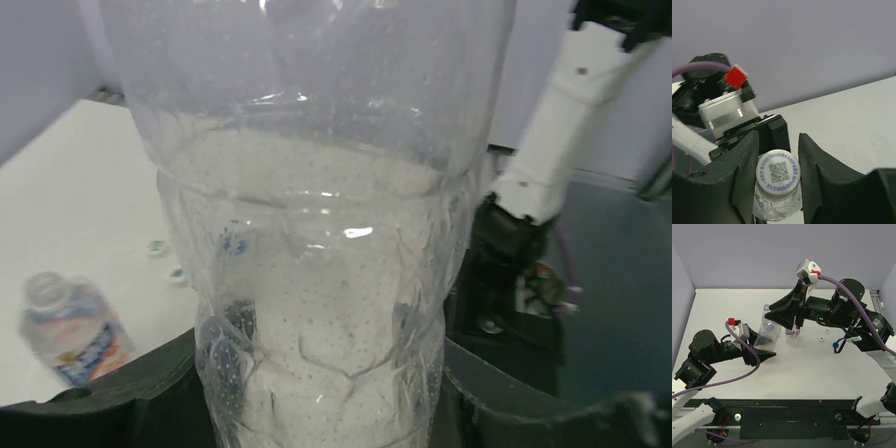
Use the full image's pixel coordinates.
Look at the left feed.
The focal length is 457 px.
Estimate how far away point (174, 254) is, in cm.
62.5
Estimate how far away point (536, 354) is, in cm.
54.5
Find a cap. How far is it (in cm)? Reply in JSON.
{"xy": [49, 290], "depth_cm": 35.7}
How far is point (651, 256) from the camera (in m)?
0.669
